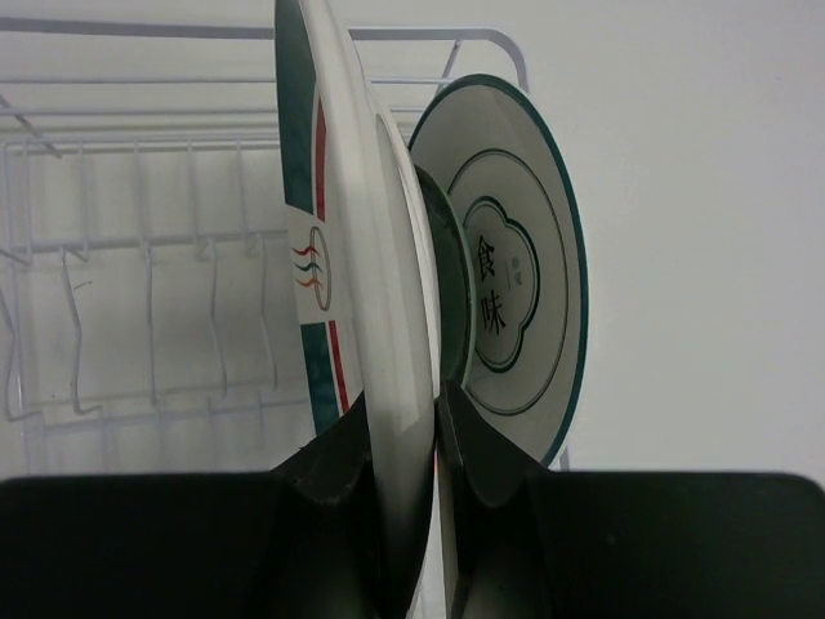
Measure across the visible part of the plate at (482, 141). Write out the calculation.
True size ~ 16.4 cm
Opposite edges: (470, 77), (557, 454)
Size in the image = sqrt((557 - 470)**2 + (454 - 77)**2) = 387 px
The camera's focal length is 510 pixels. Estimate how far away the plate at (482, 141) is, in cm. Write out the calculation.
Distance from the camera = focal length * true size / size in the image = 510 * 16.4 / 387 = 21.6 cm
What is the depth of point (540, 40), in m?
0.397
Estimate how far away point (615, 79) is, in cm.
40.9
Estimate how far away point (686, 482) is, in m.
0.034
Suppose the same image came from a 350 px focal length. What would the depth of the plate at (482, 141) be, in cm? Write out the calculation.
Distance from the camera = focal length * true size / size in the image = 350 * 16.4 / 387 = 14.8 cm
